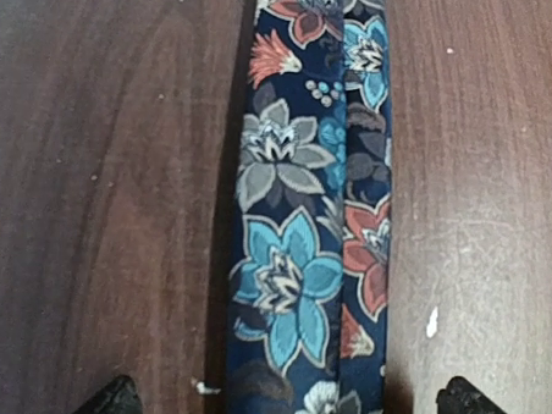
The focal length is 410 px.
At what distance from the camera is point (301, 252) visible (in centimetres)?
10.4

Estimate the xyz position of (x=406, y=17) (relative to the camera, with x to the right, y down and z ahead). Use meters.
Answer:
(0.052, -0.075, 0.147)

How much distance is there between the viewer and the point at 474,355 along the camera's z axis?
4.35 inches

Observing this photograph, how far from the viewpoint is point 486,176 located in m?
0.13

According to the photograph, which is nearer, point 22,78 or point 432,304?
point 432,304

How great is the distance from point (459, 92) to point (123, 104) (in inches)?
4.78

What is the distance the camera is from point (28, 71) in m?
0.14

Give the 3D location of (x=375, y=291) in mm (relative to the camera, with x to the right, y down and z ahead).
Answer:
(28, 24, 112)

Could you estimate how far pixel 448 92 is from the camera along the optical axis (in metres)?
0.14

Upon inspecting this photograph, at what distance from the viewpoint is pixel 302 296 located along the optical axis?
0.10 metres

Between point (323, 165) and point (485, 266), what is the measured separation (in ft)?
0.20

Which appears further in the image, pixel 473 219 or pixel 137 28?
pixel 137 28

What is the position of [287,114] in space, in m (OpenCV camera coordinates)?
(0.003, -0.027, 0.117)

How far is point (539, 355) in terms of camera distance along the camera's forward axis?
109mm

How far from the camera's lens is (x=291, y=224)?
4.18 inches

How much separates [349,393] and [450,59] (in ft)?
0.40

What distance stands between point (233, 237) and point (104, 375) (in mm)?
59

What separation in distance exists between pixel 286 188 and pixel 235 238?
19 millimetres

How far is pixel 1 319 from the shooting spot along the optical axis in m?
0.11

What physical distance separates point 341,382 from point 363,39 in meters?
0.11

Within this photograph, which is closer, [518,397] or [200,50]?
[518,397]
